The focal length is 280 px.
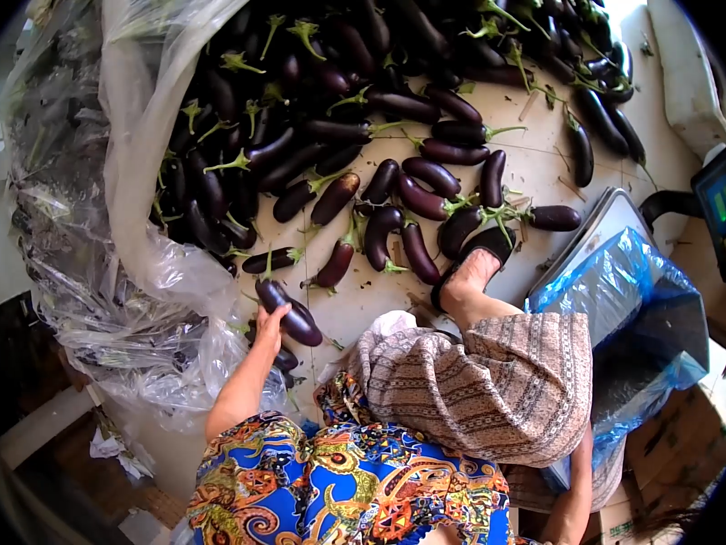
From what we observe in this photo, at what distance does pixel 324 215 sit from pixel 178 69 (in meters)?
0.450

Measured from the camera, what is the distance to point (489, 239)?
54.1cm

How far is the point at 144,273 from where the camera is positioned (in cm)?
42.3

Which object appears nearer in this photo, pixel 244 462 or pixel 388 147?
pixel 244 462

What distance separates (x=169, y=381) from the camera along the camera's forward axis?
777mm

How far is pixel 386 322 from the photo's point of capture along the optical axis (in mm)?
530

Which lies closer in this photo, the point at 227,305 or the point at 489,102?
the point at 489,102

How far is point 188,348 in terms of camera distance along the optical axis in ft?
2.500

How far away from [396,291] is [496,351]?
1.314 feet

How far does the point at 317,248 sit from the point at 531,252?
0.506 metres

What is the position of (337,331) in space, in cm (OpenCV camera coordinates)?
(-6.9, 16.0, 74.3)

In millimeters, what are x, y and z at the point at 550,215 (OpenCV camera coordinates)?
(389, -119, 474)

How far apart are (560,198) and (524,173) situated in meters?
0.109

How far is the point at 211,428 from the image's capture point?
337mm

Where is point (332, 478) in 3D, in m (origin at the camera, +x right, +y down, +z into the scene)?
(-0.026, 0.189, 0.204)

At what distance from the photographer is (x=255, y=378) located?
1.530 feet

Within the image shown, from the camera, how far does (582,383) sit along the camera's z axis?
0.177 metres

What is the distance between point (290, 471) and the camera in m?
0.204

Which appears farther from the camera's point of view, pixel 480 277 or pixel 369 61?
pixel 480 277

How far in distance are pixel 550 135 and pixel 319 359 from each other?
2.793 feet

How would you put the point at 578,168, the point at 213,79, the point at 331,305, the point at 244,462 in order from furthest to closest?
the point at 331,305
the point at 578,168
the point at 213,79
the point at 244,462

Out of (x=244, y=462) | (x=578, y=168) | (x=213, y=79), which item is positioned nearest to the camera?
(x=244, y=462)

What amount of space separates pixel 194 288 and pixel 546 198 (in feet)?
2.678
